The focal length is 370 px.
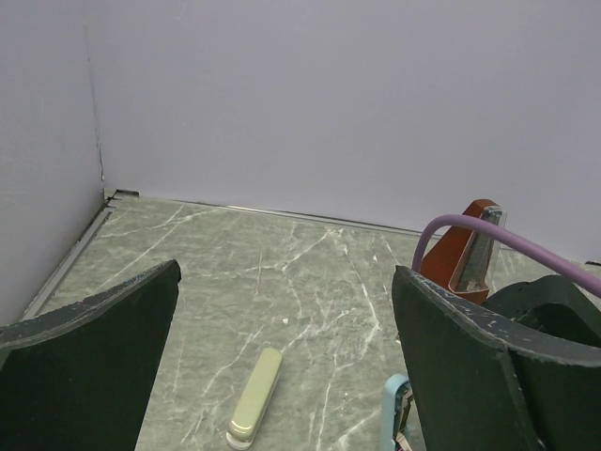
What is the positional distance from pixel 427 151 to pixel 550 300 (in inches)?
21.65

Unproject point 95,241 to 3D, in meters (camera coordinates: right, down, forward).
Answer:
(-0.338, 0.022, 0.606)

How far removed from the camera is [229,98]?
2.164ft

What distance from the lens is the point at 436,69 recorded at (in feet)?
2.10

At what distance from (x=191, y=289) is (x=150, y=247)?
0.394 ft

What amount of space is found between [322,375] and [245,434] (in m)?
0.14

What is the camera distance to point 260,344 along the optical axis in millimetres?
506

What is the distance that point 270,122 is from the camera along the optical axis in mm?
688

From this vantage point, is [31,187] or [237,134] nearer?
[31,187]

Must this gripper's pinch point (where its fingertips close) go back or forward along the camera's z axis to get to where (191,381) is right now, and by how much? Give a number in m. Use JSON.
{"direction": "forward", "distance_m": 0.293}

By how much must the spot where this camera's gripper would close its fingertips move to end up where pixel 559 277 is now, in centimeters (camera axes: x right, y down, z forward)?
(18.0, 1.6, 9.4)

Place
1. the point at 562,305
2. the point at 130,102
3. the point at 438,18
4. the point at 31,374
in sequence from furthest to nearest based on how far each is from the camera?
1. the point at 130,102
2. the point at 438,18
3. the point at 562,305
4. the point at 31,374

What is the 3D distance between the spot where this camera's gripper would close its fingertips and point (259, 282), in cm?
46.4

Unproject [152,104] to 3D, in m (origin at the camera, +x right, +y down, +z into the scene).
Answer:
(-0.265, -0.222, 0.660)

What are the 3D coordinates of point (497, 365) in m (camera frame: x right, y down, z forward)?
(0.038, 0.026, 0.070)

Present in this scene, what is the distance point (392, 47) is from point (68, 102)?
0.53 metres

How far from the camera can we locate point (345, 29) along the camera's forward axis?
1.975 ft

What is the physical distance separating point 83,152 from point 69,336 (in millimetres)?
657

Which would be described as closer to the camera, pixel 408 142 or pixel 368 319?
pixel 368 319

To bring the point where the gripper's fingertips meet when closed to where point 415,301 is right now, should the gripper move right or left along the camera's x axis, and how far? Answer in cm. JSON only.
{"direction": "right", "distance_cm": 4.4}

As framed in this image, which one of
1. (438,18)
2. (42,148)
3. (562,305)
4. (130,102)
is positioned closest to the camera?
(562,305)

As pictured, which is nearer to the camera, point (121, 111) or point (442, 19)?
point (442, 19)

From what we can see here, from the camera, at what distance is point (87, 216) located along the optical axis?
2.232 feet

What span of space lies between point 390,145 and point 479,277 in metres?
0.30

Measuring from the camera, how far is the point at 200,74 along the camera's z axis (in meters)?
0.64

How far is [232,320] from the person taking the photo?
52.8cm

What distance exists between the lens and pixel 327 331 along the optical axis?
1.796 ft
